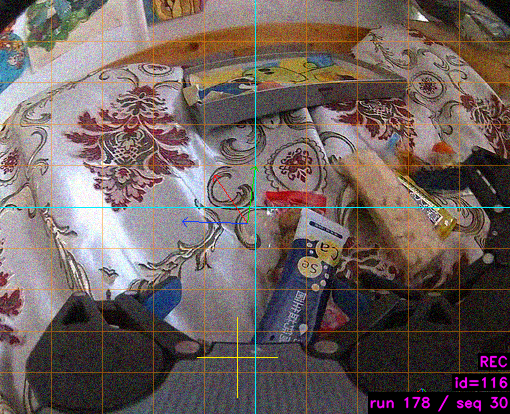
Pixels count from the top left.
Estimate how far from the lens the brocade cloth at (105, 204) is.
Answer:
Approximately 17.7cm.
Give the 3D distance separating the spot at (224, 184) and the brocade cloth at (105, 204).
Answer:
It comes to 12.4cm.
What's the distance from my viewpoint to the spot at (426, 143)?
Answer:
About 26.6cm.
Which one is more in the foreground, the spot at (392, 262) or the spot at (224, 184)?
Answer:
The spot at (392, 262) is the nearer one.
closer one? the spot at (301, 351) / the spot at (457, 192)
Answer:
The spot at (301, 351), by the look of it.
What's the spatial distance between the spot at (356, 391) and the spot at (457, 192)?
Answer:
Straight line: 29.1cm.
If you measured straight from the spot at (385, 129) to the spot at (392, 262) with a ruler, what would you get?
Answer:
About 19.6cm apart.
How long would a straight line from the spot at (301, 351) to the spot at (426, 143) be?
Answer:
About 34.9cm.
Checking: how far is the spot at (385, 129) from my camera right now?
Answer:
27.1cm.
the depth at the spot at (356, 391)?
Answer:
The depth is 4.1cm.
